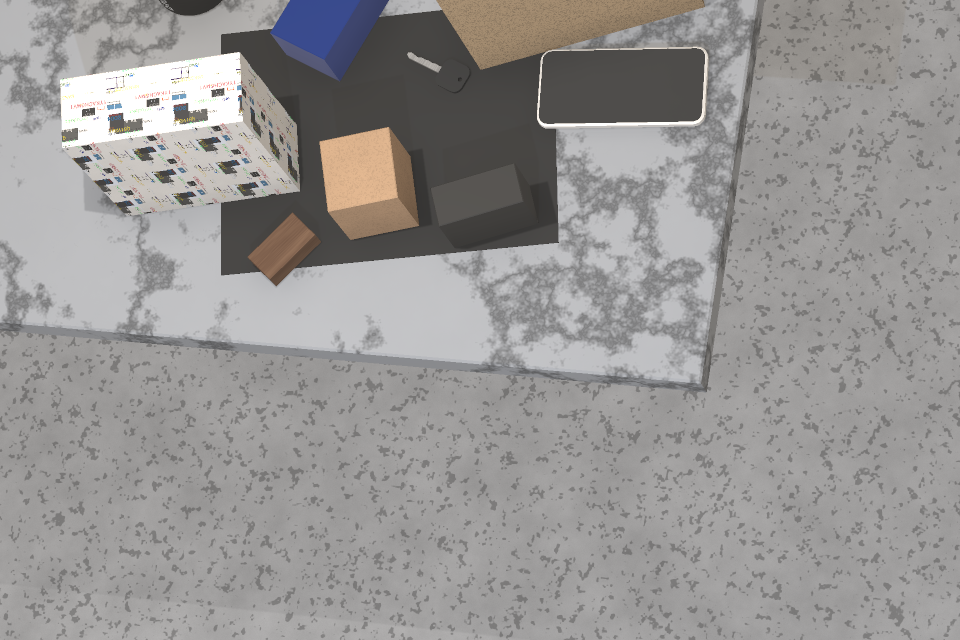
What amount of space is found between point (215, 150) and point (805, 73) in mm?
971

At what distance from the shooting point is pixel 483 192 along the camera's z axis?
11.266ft

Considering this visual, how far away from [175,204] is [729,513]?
806 mm

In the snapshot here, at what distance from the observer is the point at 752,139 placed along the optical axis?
13.830 ft

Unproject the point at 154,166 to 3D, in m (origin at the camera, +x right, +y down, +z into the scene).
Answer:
(-0.273, -0.129, 3.460)

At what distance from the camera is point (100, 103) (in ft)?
11.19

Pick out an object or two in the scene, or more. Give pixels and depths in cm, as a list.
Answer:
- box (369, 183): 344.2 cm
- key (446, 73): 353.5 cm

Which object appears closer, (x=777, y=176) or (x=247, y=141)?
(x=247, y=141)

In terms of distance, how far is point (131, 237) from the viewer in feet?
11.69

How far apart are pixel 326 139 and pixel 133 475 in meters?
0.81

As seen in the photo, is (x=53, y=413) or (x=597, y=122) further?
(x=53, y=413)

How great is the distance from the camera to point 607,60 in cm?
349.9

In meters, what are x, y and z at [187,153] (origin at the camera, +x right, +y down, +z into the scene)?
(-0.244, -0.139, 3.437)

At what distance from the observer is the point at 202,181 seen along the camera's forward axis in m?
3.50

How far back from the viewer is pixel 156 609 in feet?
13.81

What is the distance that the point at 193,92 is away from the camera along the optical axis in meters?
3.39

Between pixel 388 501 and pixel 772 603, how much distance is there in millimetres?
413
